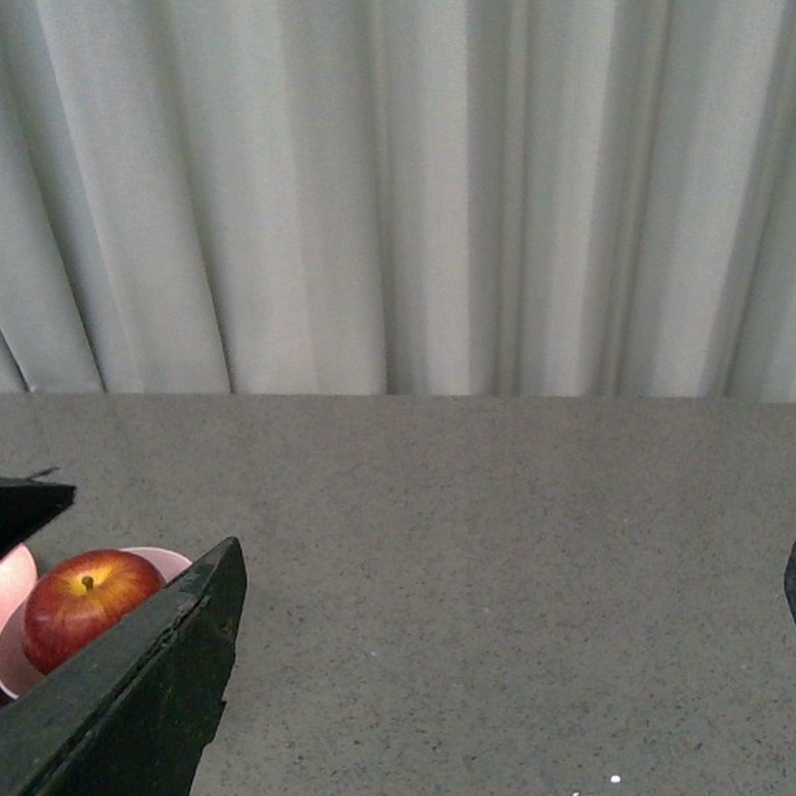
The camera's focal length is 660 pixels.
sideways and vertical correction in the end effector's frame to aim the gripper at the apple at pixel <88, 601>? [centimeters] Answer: 20.9 centimeters to the left, 20.6 centimeters down
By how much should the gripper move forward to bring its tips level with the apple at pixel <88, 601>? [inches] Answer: about 7.3 inches
